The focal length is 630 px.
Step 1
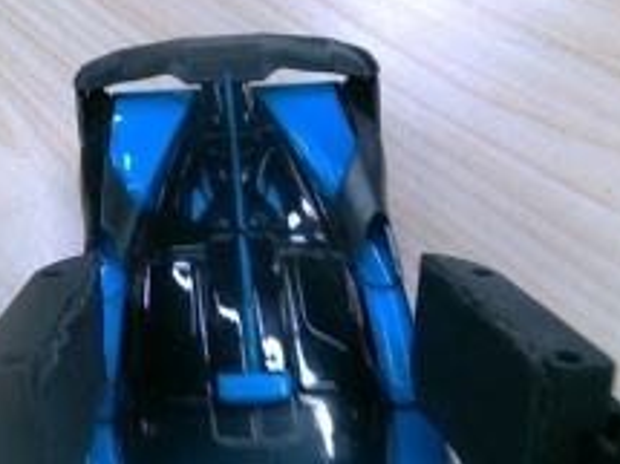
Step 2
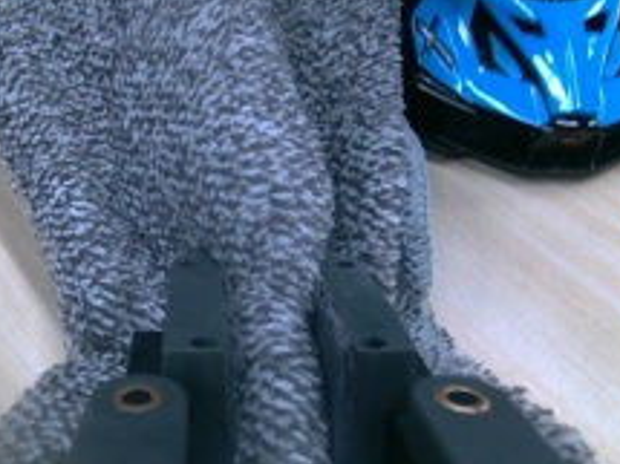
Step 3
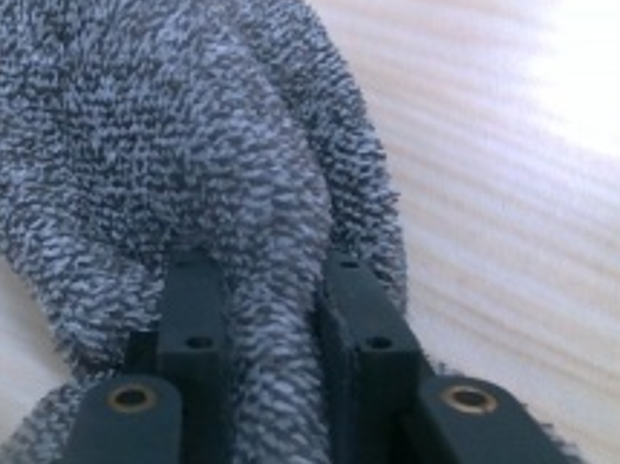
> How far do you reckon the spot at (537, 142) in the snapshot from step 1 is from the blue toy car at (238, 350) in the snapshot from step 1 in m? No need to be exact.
Roughly 0.13 m.
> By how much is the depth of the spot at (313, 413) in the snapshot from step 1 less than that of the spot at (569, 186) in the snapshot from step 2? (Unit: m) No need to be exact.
0.06 m.
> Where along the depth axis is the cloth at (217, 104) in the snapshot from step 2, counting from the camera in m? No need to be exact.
Roughly 0.10 m.
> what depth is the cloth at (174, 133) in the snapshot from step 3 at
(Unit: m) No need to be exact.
Roughly 0.09 m.
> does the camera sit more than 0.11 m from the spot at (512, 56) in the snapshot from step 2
Yes.
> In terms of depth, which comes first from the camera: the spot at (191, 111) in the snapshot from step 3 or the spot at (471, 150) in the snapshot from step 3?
The spot at (191, 111) in the snapshot from step 3.
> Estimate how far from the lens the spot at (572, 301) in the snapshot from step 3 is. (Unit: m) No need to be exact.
Roughly 0.16 m.
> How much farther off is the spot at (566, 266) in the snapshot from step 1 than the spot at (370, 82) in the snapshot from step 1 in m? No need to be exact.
Roughly 0.02 m.
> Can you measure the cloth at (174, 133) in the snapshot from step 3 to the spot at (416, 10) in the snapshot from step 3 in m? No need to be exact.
Roughly 0.13 m.
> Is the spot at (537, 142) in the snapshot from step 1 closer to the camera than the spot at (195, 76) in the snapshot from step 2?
No.
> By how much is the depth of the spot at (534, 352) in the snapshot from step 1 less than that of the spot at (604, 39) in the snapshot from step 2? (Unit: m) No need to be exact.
0.07 m.
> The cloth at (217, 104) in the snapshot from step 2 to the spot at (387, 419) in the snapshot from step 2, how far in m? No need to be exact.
Roughly 0.05 m.
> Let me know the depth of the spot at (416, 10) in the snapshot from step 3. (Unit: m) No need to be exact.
Roughly 0.20 m.
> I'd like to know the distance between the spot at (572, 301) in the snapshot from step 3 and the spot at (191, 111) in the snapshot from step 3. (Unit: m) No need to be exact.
Roughly 0.11 m.
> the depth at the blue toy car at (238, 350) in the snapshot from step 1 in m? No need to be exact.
Roughly 0.08 m.
